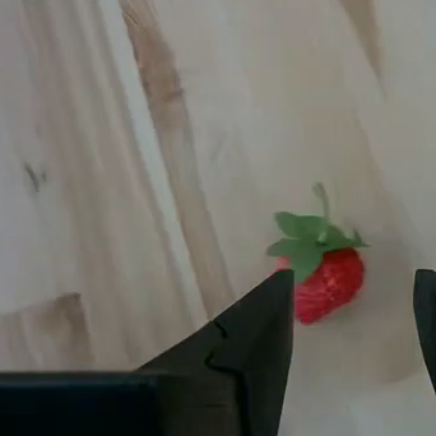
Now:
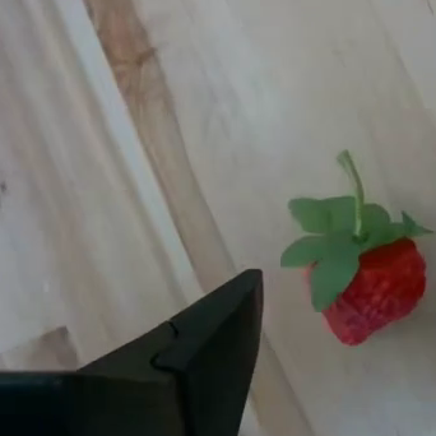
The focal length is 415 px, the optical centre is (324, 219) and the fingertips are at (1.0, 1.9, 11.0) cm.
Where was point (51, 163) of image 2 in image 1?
[86, 163]
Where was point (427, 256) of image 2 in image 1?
[366, 263]
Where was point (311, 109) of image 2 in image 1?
[294, 150]
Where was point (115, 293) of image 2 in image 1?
[125, 271]
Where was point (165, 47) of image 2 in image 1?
[191, 91]
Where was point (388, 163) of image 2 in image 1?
[345, 195]
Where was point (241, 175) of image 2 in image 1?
[236, 191]
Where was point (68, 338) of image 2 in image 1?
[80, 302]
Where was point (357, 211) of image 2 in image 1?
[323, 226]
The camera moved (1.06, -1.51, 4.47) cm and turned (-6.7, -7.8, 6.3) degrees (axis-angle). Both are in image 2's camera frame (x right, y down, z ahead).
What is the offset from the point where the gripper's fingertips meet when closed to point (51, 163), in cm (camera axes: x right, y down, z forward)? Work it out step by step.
Match in image 1: (86, 163)
Lens distortion: small
Corrected for the turn = (86, 163) rotated by (6.7, 7.8, -6.3) degrees = (146, 141)
Disparity in x = 146 - 51 = 95 px
Pixels from centre = 146 - 324 = -178 px
Depth = (focal length * move right - pixels from centre * move ahead) / disparity = (415 * 1.06 - (-178) * 4.47) / 95 = (439.9 - (-795.66)) / 95 = 1235.56 / 95 = 13.0 cm
Right of the camera = (x - centre x) * depth / focal length = (51 - 324) * 13.0 / 415 = -8.6 cm
Down from the camera = (y - centre y) * depth / focal length = (163 - 219) * 13.0 / 415 = -1.8 cm
From the fingertips = (right, down, depth) - fingertips = (-8.6, -1.8, 13.0) - (1.0, 1.9, 11.0) = (-9.6, -3.7, 2.0) cm
Between the fingers? no
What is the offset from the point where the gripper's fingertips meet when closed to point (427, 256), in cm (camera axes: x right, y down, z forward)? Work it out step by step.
Match in image 1: (366, 263)
Lens distortion: small
Corrected for the turn = (366, 263) rotated by (6.7, 7.8, -6.3) degrees = (426, 207)
Disparity in y = 207 - 256 = -49 px
Pixels from centre = 207 - 219 = -12 px
Depth = (focal length * move down - pixels from centre * move ahead) / disparity = (415 * (-1.51) - (-12) * 4.47) / (-49) = (-626.65 - (-53.64)) / (-49) = -573.01 / (-49) = 11.7 cm
Right of the camera = (x - centre x) * depth / focal length = (427 - 324) * 11.7 / 415 = 2.9 cm
Down from the camera = (y - centre y) * depth / focal length = (256 - 219) * 11.7 / 415 = 1.0 cm
From the fingertips = (right, down, depth) - fingertips = (2.9, 1.0, 11.7) - (1.0, 1.9, 11.0) = (1.9, -0.9, 0.7) cm
Between the fingers? maybe
